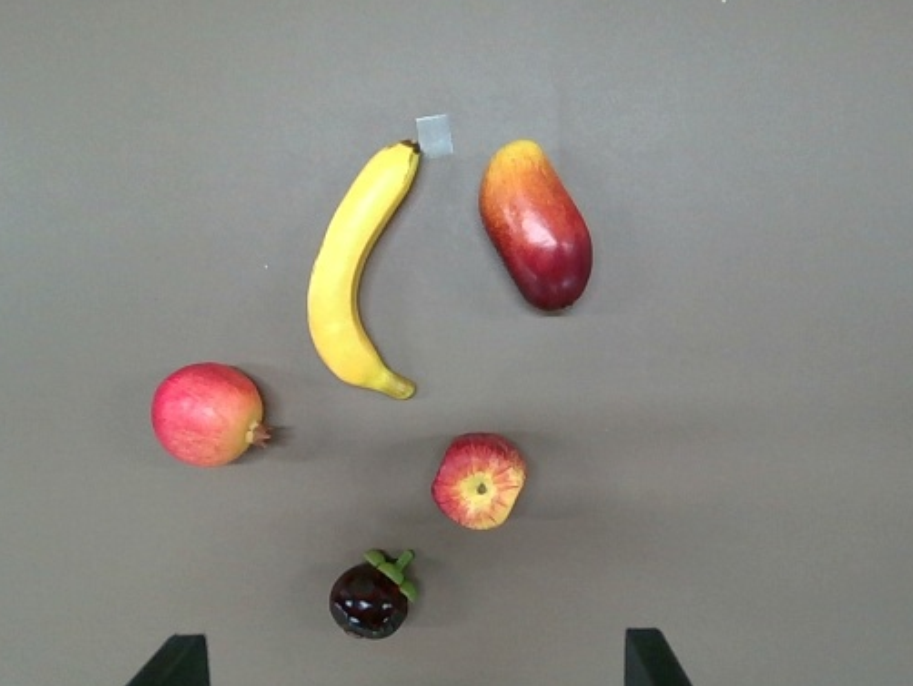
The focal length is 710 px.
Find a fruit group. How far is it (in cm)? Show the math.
Position in the image: (530, 217)
Edge pixels: (495, 153), (576, 300)
Apparent size = √((576 − 495)² + (300 − 153)²) = 168 px
True size ≈ 11.7 cm
Depth = focal length × true size / apparent size = 710 × 11.7 / 168 = 49.4 cm
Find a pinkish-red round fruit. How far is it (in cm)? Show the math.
Position in the image: (208, 410)
Edge pixels: (153, 428), (262, 400)
Apparent size = √((262 − 153)² + (428 − 400)²) = 113 px
True size ≈ 7.8 cm
Depth = focal length × true size / apparent size = 710 × 7.8 / 113 = 49.0 cm
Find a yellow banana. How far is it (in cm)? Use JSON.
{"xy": [377, 191], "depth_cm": 50.2}
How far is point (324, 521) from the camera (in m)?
0.577
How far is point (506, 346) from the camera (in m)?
0.548
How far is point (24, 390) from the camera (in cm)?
57.0
